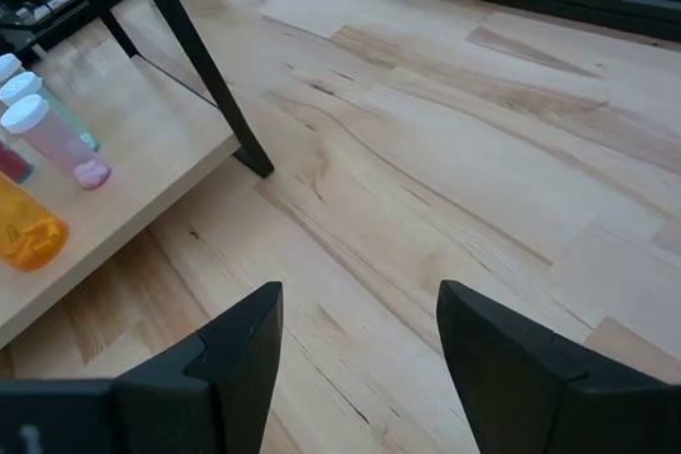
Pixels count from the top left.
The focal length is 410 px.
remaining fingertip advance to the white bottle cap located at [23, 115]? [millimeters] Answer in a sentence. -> The approach-axis offset between the TCP and the white bottle cap located at [23, 115] is 147 millimeters.
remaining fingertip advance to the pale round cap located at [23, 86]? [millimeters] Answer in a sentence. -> The approach-axis offset between the TCP and the pale round cap located at [23, 86] is 176 millimeters.
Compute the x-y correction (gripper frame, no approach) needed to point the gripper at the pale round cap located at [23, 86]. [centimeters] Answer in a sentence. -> The alignment correction needed for the pale round cap located at [23, 86] in the tool frame is 19.9 centimeters to the left and 4.9 centimeters up.
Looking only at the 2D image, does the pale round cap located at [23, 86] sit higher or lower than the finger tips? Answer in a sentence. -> The pale round cap located at [23, 86] is higher in the 2D image.
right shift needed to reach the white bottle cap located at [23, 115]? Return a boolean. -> false
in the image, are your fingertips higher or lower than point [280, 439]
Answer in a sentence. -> The fingertips are higher in the image.
